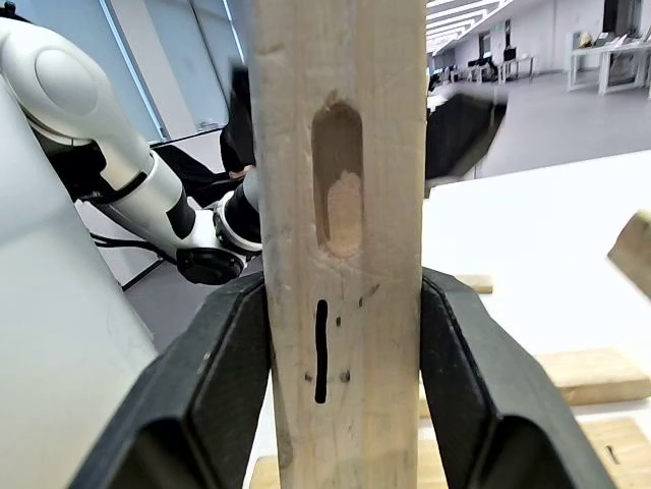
The direct distance between the surface at 364,330 and the surface at 31,379 works out to 15.1 cm.
The direct distance between the surface at 354,292 and the surface at 274,112 works out to 4.6 cm.
The direct distance between the surface at 356,40 and the surface at 53,383 works out to 18.1 cm.
The surface at 53,383 sits 13.8 cm from the camera.
